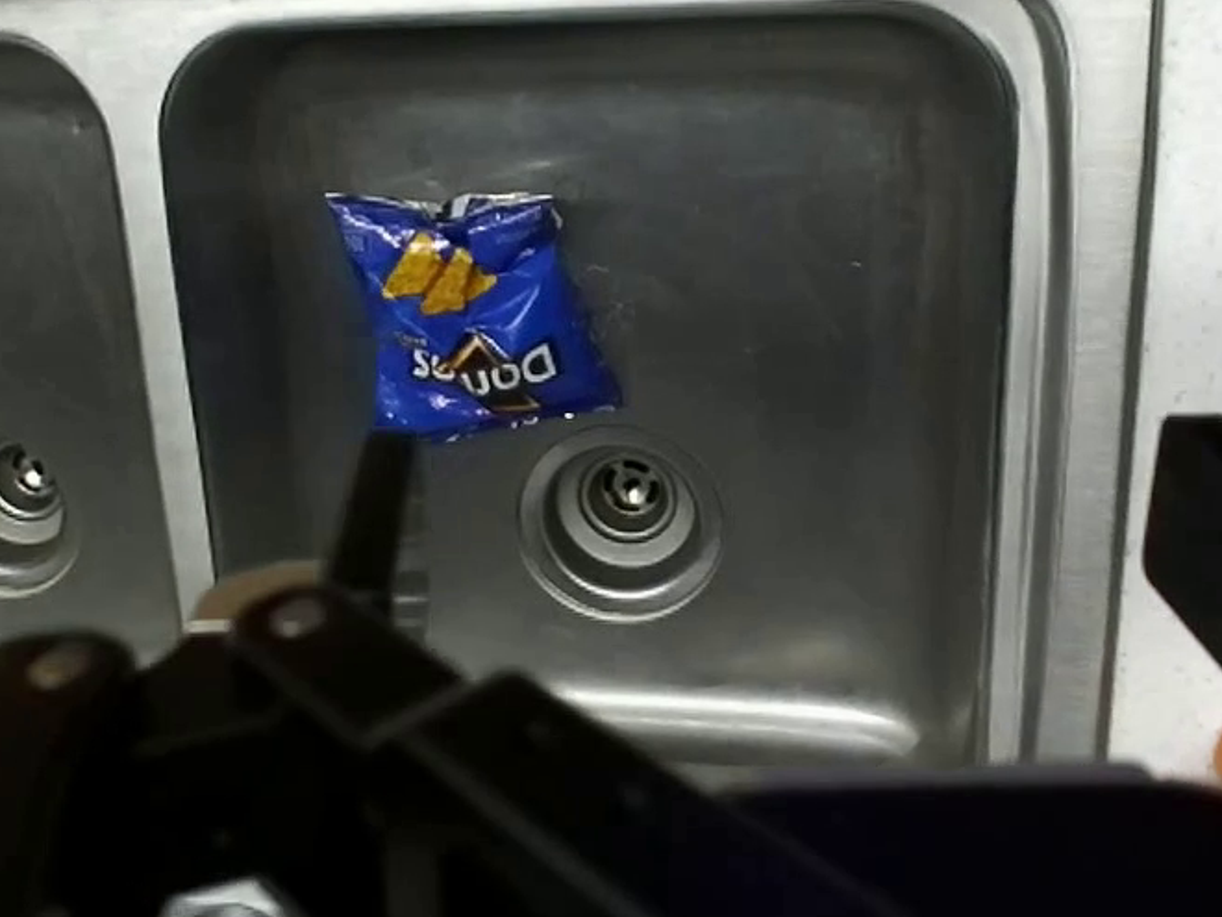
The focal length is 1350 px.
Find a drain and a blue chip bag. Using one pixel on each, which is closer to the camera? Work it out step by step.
Drain: at (615, 497), depth ≈ 78.8 cm
Blue chip bag: at (484, 343), depth ≈ 67.6 cm
Depths: 67.6 < 78.8
Closer to the camera: blue chip bag
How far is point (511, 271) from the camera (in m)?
0.667
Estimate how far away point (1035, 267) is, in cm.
53.7
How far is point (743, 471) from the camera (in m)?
0.723
